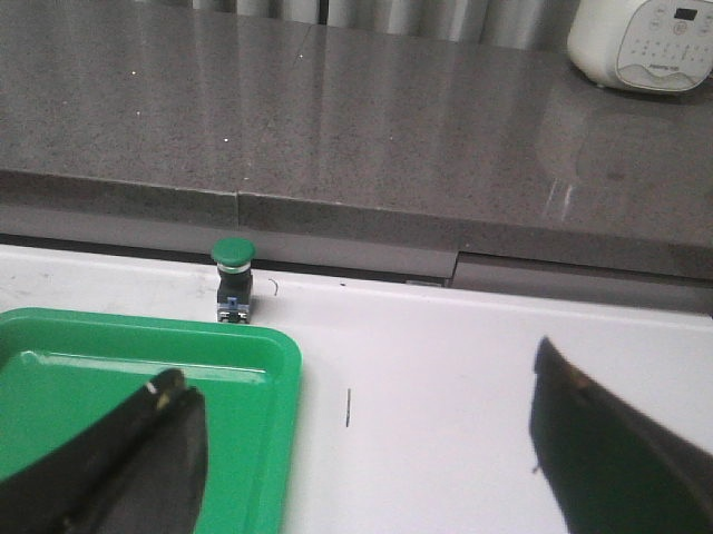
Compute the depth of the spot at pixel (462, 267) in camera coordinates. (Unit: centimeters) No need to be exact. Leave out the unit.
58
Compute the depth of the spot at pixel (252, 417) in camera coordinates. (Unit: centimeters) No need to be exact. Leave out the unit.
43
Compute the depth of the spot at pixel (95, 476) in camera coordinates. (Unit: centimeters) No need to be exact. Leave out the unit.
8
